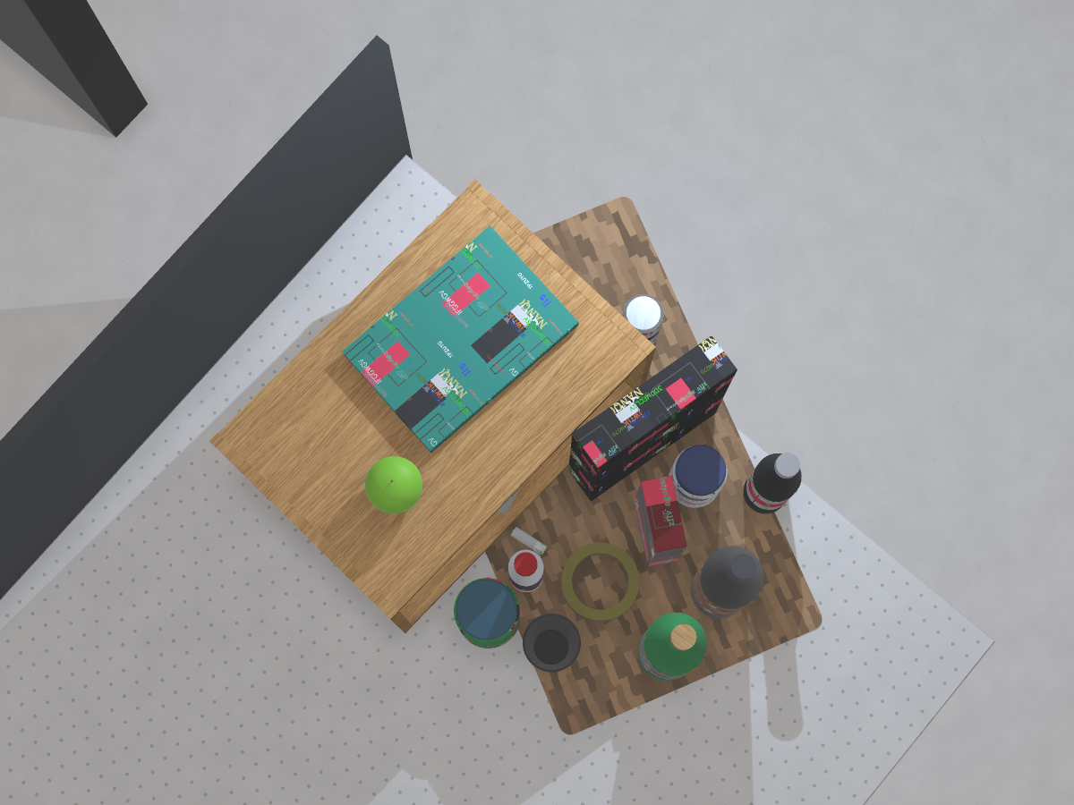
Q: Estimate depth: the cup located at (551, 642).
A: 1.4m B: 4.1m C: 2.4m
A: C: 2.4m
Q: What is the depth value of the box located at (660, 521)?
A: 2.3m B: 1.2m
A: A: 2.3m
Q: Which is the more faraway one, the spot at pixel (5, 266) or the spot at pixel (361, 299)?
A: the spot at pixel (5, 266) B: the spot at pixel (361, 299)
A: A: the spot at pixel (5, 266)
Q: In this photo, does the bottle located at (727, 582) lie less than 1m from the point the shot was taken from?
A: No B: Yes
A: A: No
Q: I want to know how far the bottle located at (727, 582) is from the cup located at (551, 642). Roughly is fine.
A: 0.3m.
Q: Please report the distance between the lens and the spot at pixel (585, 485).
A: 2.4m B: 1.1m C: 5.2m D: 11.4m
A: A: 2.4m
